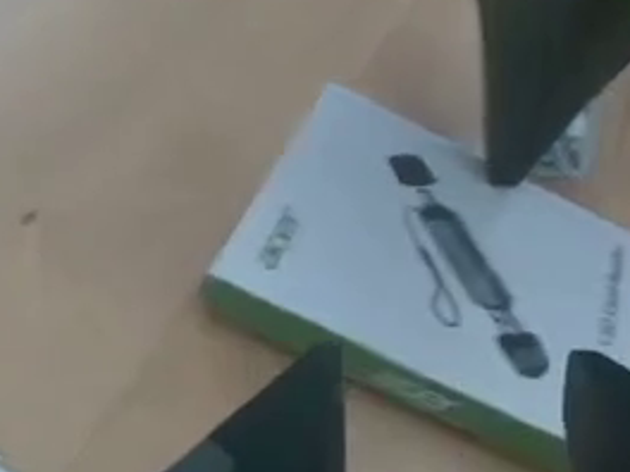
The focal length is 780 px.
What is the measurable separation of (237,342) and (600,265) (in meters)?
0.109

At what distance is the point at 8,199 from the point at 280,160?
0.226ft

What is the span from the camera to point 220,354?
192 millimetres

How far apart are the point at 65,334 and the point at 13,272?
2.1 centimetres

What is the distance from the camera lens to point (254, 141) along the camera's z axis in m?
0.236

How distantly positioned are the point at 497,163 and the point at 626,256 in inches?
1.96

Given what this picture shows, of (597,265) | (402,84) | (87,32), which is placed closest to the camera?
(597,265)

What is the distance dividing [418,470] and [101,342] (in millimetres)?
82

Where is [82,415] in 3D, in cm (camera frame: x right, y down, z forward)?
(-5.1, 4.0, 17.5)

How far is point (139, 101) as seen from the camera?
23.3 centimetres

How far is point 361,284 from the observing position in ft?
0.644

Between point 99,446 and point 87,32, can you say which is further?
point 87,32

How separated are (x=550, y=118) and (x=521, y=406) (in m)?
0.082

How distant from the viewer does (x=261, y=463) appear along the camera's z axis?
2.76 inches

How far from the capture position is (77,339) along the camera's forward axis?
0.185 metres

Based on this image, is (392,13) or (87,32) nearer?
(87,32)

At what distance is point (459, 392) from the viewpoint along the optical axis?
0.185 meters

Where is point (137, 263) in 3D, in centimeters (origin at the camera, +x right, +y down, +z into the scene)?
(-4.4, 0.7, 20.1)

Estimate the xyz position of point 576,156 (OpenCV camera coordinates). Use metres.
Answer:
(0.090, -0.027, 0.260)

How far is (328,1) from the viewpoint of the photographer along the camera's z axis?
28.5 centimetres

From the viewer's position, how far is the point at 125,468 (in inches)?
6.70

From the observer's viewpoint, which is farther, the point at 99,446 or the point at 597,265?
the point at 597,265

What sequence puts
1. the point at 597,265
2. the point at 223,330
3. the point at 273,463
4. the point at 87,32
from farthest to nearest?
the point at 87,32 > the point at 597,265 > the point at 223,330 > the point at 273,463
